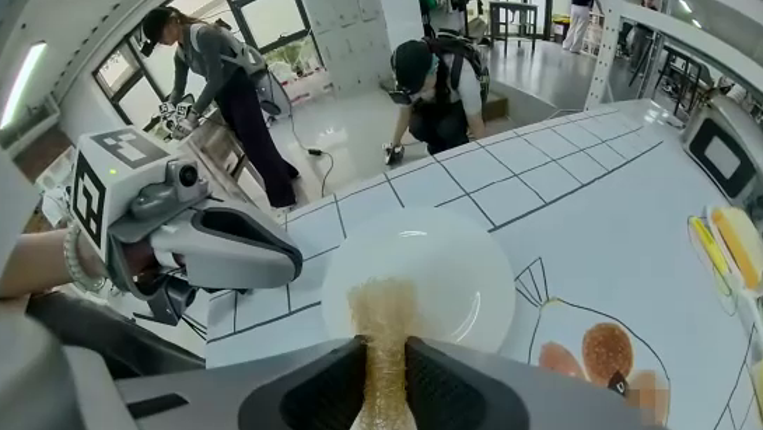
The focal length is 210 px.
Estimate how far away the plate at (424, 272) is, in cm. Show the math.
Physical size ≈ 15.4 cm
Edge pixels: (327, 267), (514, 285)
Apparent size = √((514 - 327)² + (285 - 267)²) = 188 px
Depth = focal length · physical size / apparent size = 210 · 15.4 / 188 = 17.2 cm
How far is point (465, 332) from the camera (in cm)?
13.8
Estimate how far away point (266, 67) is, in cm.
108.2
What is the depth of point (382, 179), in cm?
25.6
